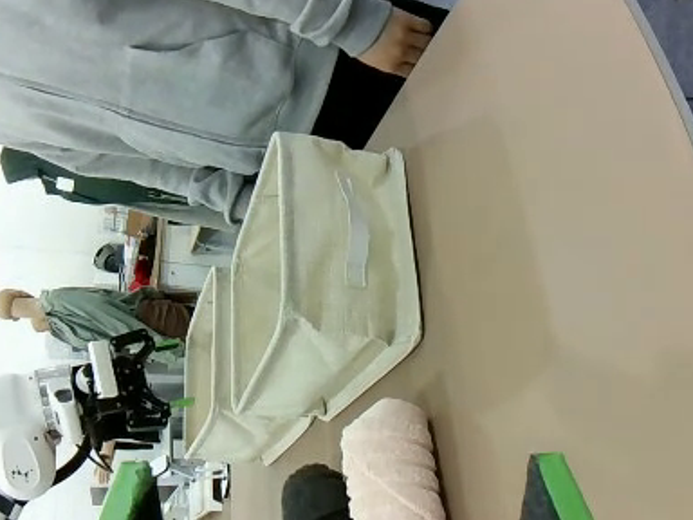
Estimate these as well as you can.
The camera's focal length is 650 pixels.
- nearest to cam (pixel (291,289)|pixel (177,62)): Pixel (291,289)
- distance camera to pixel (118,300): 2.65 m
- straight-line distance pixel (284,466) to pixel (42,29): 0.69 m
- pixel (291,289) to pixel (177,62) straight line: 0.36 m
- closest to lens, pixel (284,466) or pixel (340,399): Pixel (340,399)
- farther one between pixel (42,29) and pixel (217,275): Pixel (217,275)
